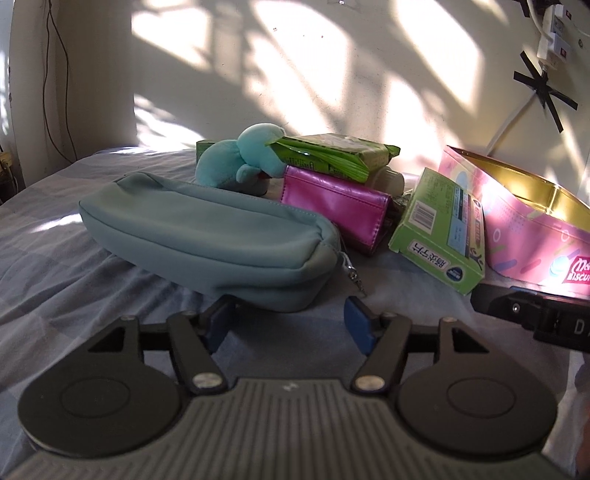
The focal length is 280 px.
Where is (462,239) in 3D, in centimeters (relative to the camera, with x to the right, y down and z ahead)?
(13.9, 0.2, 18.7)

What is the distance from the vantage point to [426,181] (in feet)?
0.784

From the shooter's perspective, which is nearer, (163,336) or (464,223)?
(163,336)

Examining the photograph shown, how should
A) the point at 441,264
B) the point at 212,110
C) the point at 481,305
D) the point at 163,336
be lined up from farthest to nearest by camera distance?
the point at 212,110 → the point at 441,264 → the point at 481,305 → the point at 163,336

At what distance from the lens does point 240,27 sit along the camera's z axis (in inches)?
13.96

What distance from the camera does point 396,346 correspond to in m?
0.076

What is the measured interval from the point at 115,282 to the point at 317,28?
0.445 m

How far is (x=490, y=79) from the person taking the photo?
0.337m

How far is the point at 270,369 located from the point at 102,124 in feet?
1.980

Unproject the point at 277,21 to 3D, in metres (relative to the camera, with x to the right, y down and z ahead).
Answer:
(-0.017, -0.352, 0.346)

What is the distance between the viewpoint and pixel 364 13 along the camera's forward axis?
0.322 m

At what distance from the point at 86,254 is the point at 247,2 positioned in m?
0.440

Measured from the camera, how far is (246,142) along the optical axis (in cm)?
26.1

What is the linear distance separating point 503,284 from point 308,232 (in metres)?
0.188

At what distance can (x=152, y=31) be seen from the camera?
1.168 ft

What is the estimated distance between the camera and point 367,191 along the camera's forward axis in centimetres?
20.6

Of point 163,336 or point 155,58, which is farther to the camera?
point 155,58

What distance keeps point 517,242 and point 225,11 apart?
1.698 feet

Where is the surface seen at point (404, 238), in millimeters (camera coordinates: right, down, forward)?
(86, 1, 190)

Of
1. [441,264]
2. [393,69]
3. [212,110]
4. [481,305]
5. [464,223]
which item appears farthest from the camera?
[212,110]

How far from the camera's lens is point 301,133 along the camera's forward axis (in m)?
0.453

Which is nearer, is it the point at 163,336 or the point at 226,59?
the point at 163,336

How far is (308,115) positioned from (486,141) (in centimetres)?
34.9
